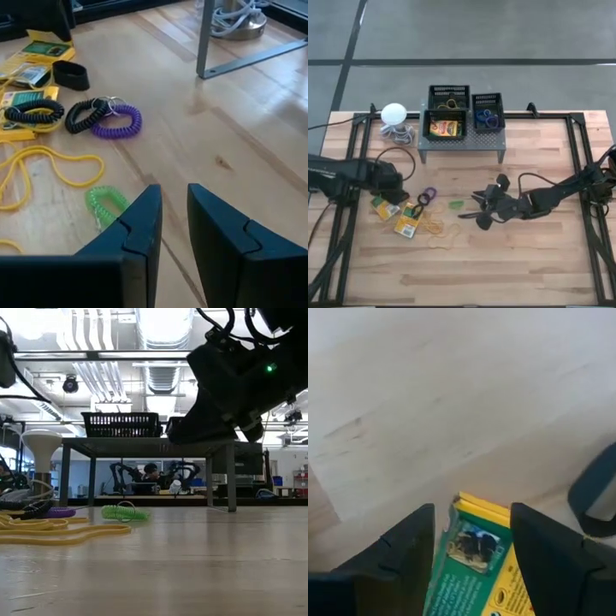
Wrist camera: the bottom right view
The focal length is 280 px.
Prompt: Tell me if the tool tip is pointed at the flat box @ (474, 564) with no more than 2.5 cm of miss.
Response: No

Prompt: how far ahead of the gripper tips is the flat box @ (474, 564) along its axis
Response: About 0.5 in

